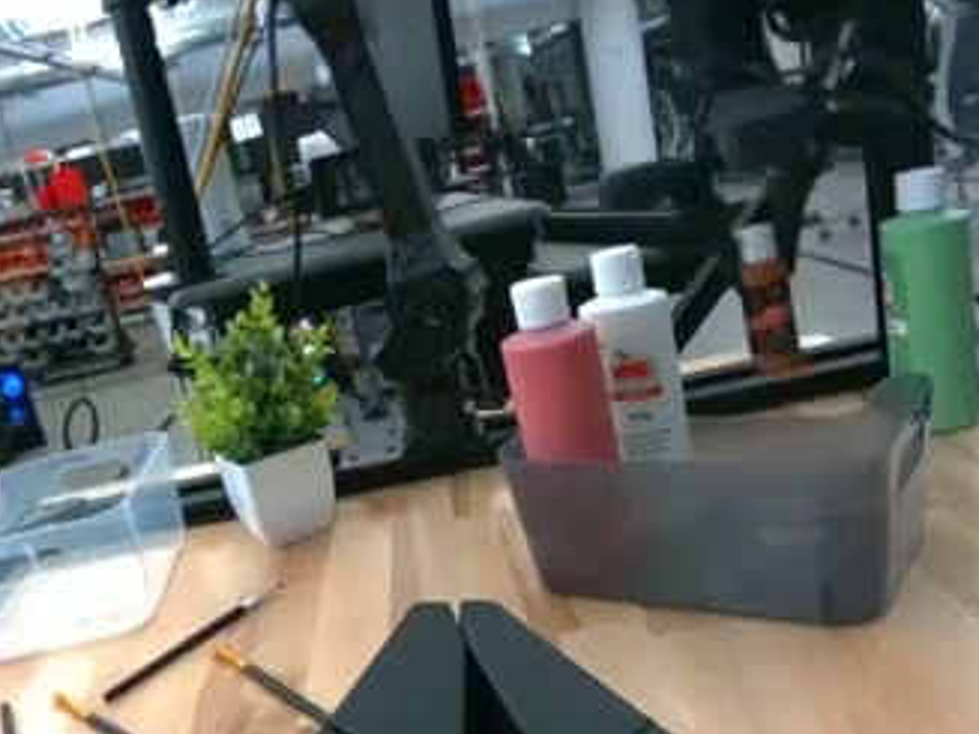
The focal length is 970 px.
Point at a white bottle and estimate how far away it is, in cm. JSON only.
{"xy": [630, 313], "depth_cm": 52.9}
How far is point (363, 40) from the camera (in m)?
0.676
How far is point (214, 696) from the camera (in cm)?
51.7
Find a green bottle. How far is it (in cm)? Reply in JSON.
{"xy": [929, 235], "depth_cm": 58.2}
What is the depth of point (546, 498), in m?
0.505
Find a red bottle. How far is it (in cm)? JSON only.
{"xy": [555, 369], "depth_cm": 50.2}
